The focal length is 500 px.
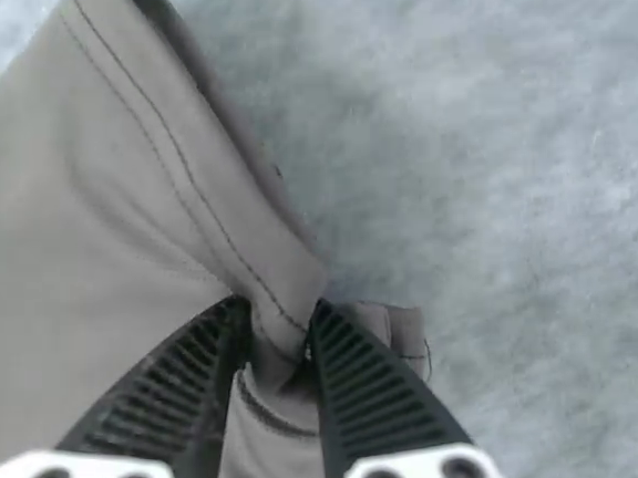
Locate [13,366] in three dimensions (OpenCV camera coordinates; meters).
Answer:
(-0.103, 0.043, 0.167)

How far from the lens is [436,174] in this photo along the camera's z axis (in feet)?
0.486

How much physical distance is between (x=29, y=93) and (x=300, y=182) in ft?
0.277

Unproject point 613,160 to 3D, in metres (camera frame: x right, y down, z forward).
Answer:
(0.082, -0.022, 0.144)

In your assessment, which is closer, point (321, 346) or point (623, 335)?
point (321, 346)

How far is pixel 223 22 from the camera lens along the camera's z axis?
0.475 ft

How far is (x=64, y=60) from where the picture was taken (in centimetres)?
14.3

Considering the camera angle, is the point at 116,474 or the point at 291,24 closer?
the point at 116,474

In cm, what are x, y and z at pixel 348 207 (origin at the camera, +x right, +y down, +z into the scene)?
(0.9, -0.9, 15.2)

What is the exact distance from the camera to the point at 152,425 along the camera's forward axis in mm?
85

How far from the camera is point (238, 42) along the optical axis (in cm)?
14.6

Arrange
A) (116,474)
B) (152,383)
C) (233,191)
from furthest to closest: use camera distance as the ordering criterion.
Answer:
(233,191)
(152,383)
(116,474)

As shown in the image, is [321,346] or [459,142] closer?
[321,346]

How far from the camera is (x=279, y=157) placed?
150 mm

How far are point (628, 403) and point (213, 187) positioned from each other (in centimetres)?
14.0

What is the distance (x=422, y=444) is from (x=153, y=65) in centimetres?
11.6

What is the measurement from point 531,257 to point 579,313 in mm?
23

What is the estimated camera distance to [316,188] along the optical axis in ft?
0.497

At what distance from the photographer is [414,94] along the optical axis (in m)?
0.144

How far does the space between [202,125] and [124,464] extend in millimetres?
93

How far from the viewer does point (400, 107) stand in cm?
14.5

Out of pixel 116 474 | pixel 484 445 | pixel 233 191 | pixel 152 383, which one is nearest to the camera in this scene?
pixel 116 474

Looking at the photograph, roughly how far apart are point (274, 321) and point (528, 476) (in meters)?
0.101
